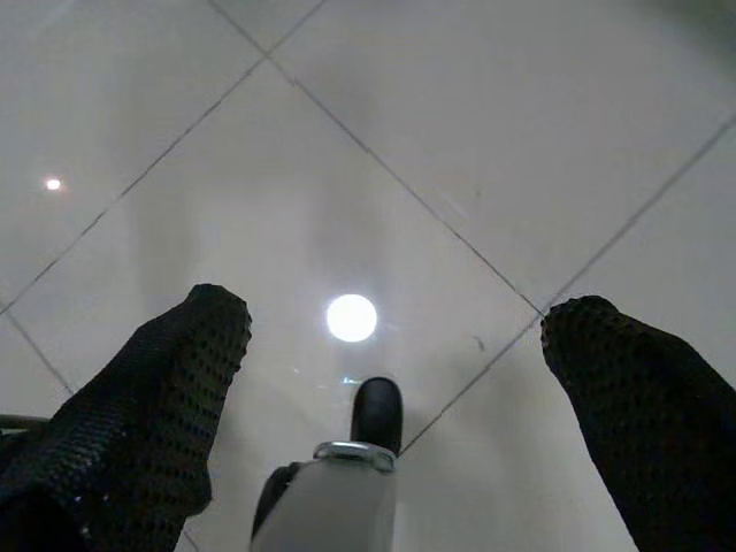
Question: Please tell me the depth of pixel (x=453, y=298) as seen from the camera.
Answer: ~62.0 cm.

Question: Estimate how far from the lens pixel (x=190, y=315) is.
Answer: ~8.3 cm.

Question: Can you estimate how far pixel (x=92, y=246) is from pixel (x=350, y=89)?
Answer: ~43.5 cm.

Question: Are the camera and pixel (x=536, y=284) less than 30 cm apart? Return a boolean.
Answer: False

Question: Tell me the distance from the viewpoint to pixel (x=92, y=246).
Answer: ~67.4 cm.

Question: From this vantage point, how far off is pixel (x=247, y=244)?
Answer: ~65.2 cm.

